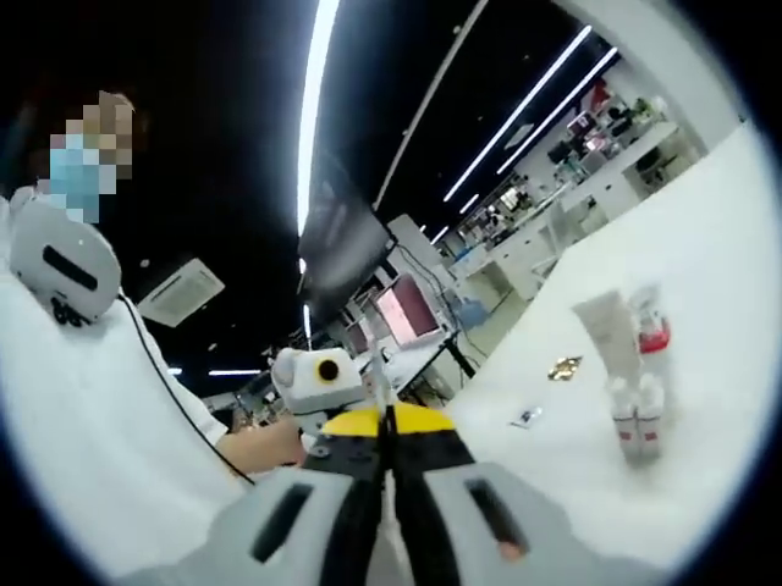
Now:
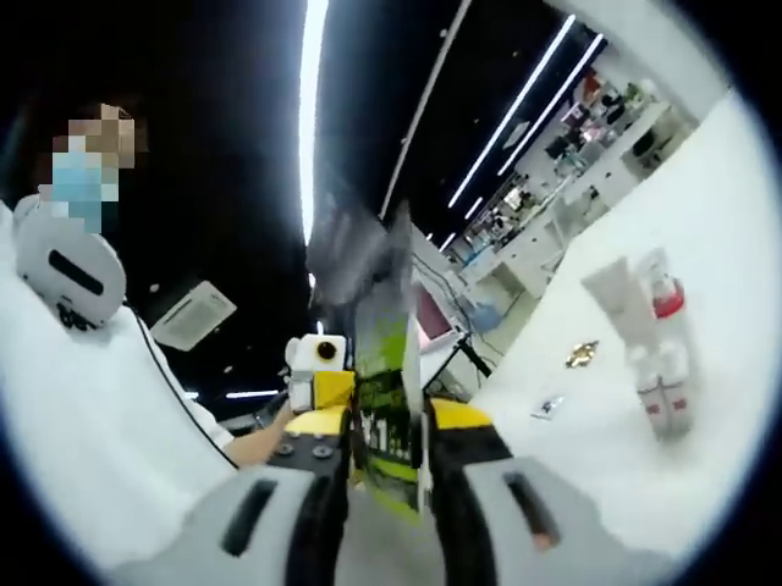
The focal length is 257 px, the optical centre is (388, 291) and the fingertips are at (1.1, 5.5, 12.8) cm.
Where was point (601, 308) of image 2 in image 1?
[587, 331]
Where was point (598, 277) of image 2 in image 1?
[587, 306]
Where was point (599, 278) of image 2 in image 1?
[588, 307]
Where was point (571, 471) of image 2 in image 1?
[543, 483]
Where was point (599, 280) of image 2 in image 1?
[588, 308]
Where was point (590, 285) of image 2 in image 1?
[579, 311]
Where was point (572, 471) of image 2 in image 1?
[544, 483]
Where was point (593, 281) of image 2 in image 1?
[581, 309]
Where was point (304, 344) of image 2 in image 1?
[304, 363]
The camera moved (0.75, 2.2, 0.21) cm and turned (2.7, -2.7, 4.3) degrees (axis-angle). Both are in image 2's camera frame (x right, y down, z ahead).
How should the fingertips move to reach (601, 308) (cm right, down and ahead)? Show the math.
Match in image 1: (587, 331)
Lens distortion: too large to triangulate
Depth by eye ≈ 18.8 cm
Right of the camera ≈ 21.0 cm
Down from the camera ≈ 1.6 cm
From the fingertips = (right, down, depth) - fingertips = (21.0, 1.6, 18.8) - (1.1, 5.5, 12.8) = (19.9, -3.9, 6.0) cm
Between the fingers? no
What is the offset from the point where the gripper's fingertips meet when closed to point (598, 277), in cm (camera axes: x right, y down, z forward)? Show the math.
Match in image 1: (587, 306)
Lens distortion: too large to triangulate
Depth by eye ≈ 17.9 cm
Right of the camera ≈ 19.4 cm
Down from the camera ≈ -1.3 cm
From the fingertips = (right, down, depth) - fingertips = (19.4, -1.3, 17.9) - (1.1, 5.5, 12.8) = (18.3, -6.8, 5.1) cm
Between the fingers? no
